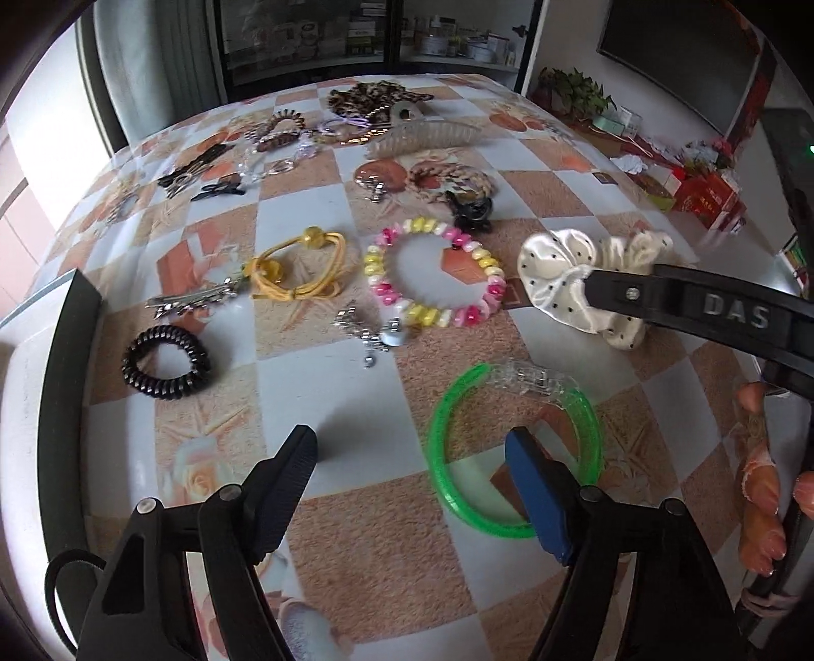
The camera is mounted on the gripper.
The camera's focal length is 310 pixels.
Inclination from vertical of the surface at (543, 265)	46°
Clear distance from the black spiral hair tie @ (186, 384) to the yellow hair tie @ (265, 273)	37 mm
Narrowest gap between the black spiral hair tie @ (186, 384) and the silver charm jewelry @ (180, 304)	14 mm
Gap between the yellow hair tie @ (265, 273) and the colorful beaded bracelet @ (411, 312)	11 mm
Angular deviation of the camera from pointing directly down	31°
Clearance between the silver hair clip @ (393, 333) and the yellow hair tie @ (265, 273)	11 mm
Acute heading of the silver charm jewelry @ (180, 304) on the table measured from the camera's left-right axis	10°
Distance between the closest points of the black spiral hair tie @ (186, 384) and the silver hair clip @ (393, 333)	64 mm
